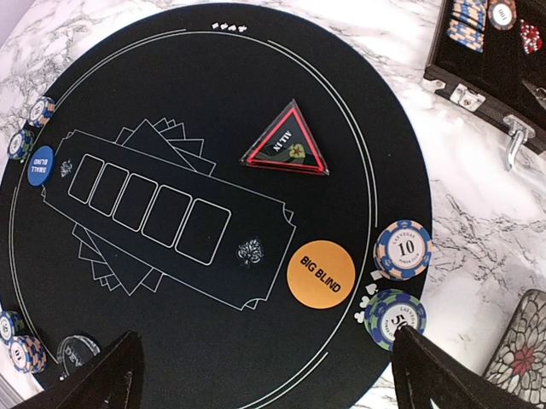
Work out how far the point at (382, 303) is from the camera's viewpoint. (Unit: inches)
About 6.9 in from the camera.
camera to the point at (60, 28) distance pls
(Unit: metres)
Around 0.345 m.
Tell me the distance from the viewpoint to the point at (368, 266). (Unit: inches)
Estimated at 7.9 in.
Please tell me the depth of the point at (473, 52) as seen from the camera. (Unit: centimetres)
20.4 cm from the camera.
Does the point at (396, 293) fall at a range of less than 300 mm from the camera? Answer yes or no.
Yes
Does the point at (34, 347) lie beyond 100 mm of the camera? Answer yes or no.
Yes
